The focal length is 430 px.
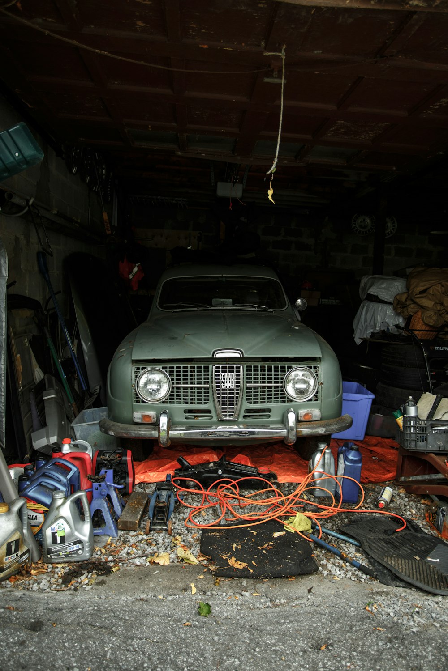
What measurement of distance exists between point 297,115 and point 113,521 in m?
3.97

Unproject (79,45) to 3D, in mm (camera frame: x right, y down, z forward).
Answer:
(-1030, -2061, 3043)

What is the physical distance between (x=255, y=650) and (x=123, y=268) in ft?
20.8

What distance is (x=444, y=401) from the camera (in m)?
3.54

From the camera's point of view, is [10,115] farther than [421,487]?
Yes

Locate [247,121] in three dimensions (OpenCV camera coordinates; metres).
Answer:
(0.24, -2.18, 4.36)

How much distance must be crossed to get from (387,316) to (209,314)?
3.05 m

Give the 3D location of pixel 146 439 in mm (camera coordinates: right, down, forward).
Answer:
(-598, 798, 3297)

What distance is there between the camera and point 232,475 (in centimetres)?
329

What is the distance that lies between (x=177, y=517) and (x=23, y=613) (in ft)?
3.68

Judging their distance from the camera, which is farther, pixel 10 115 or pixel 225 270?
pixel 225 270

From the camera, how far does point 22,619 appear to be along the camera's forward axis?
6.45 feet

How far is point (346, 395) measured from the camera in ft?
14.0

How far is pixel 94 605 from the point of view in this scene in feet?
6.77

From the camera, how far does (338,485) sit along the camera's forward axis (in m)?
3.18

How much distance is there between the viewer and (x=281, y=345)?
133 inches

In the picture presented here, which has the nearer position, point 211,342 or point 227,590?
point 227,590

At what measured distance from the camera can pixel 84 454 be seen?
292 cm

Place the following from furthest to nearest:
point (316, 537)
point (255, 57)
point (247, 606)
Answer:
1. point (255, 57)
2. point (316, 537)
3. point (247, 606)

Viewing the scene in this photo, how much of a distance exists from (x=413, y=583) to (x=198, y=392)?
5.81ft

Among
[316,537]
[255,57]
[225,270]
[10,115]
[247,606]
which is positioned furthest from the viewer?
[225,270]

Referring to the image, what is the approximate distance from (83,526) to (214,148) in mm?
4560

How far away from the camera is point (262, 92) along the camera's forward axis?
3740mm
